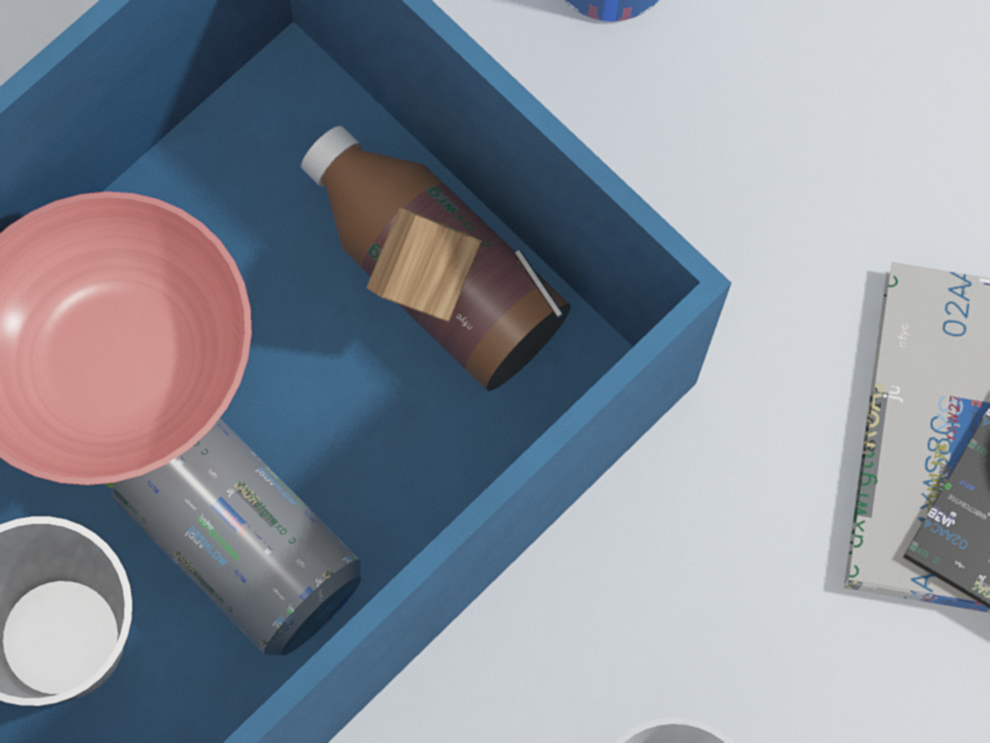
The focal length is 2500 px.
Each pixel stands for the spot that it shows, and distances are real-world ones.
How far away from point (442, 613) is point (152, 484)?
153mm

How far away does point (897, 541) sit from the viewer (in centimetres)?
124.7

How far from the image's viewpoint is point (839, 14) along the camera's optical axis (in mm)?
1343

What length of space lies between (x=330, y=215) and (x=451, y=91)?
0.13 metres

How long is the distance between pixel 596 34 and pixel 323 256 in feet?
0.63

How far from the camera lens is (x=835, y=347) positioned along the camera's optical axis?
129.2 cm

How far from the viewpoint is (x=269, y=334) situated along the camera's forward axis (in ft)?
4.22

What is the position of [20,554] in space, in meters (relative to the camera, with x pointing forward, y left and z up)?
(1.205, 0.229, -0.088)

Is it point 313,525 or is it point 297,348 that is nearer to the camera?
point 313,525

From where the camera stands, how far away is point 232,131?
4.317ft

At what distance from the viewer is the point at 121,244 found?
4.009 ft

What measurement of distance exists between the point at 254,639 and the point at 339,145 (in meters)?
0.26

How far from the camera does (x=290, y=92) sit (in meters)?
1.32

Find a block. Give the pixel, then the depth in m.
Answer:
(423, 264), 1.208 m

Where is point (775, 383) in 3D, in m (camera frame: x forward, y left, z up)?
(1.286, -0.145, -0.006)

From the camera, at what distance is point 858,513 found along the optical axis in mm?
1251

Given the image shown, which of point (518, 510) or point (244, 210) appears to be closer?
point (518, 510)

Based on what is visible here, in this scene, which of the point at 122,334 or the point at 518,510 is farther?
the point at 122,334
